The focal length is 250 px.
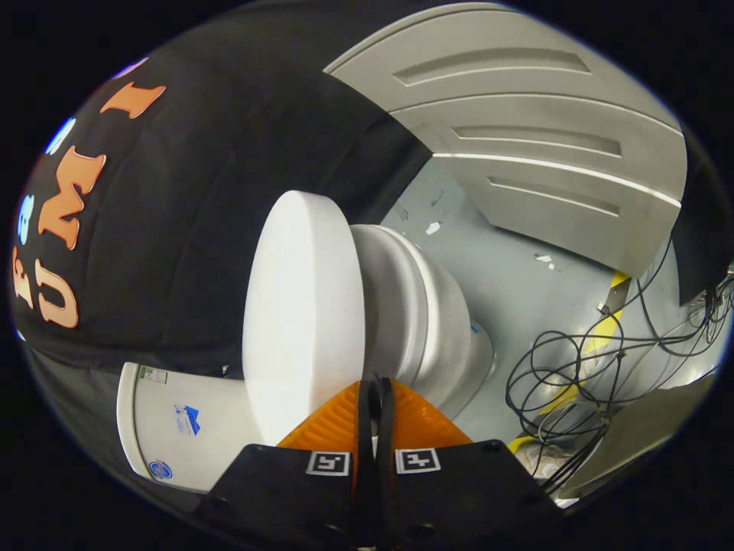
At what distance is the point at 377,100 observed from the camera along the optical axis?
278 mm

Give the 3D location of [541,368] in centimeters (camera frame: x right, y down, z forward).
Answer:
(39.0, 23.4, 42.3)

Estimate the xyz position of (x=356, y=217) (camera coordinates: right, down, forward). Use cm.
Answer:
(-4.6, -29.1, 107.4)

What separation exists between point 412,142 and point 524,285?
2.873 feet

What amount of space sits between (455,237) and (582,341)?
0.503m

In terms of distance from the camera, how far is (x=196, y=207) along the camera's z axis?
0.682 metres

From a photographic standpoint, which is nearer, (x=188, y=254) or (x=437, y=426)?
(x=437, y=426)

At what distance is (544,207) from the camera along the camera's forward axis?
0.328 meters

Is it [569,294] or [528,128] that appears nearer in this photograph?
[528,128]

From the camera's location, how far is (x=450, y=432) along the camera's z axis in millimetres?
80

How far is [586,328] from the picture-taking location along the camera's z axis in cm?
37.7

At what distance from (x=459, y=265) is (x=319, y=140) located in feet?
2.316

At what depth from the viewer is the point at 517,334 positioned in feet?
1.652

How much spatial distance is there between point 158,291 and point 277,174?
692 mm

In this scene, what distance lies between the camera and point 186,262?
0.754 metres

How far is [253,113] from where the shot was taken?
1.980 ft

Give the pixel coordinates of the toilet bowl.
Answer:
(423, 311)

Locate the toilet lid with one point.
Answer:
(302, 314)

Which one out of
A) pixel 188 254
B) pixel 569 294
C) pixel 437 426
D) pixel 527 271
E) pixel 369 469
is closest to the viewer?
pixel 369 469
